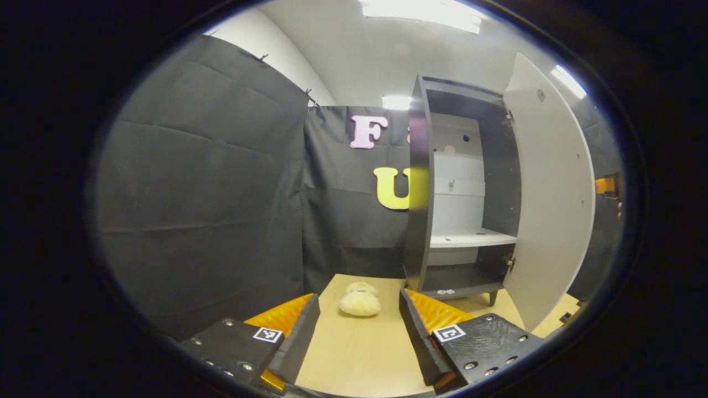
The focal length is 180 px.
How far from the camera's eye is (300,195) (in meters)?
1.162

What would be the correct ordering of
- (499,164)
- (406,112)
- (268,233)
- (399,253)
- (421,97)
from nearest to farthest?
(421,97) → (499,164) → (268,233) → (399,253) → (406,112)

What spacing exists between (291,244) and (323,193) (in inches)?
17.06

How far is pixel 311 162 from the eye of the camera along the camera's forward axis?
119.7 centimetres

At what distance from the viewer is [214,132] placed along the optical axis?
53.3 cm

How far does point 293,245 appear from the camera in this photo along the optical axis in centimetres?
102.4

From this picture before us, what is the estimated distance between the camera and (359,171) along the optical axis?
1.202m

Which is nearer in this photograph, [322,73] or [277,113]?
[277,113]

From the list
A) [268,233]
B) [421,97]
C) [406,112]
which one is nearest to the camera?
[421,97]

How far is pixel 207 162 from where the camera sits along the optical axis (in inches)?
20.41

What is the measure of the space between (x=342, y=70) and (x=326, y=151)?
1923 mm

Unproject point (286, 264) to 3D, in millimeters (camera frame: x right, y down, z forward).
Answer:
(-406, 443, 943)

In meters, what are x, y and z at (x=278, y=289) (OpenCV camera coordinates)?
(-0.439, 0.589, 0.833)

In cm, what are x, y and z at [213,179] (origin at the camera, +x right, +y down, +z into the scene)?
(-57.8, -9.2, 55.6)

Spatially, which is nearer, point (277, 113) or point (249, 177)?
point (249, 177)

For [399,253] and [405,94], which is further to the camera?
[405,94]

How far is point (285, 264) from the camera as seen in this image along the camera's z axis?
93.4cm

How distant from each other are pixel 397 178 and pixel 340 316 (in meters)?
0.993

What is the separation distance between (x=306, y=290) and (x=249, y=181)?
92.9 centimetres

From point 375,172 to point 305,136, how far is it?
0.612 metres

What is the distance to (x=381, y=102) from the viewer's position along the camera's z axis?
282.1 cm

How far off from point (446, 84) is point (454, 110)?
232 millimetres

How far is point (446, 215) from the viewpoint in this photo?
0.698 m
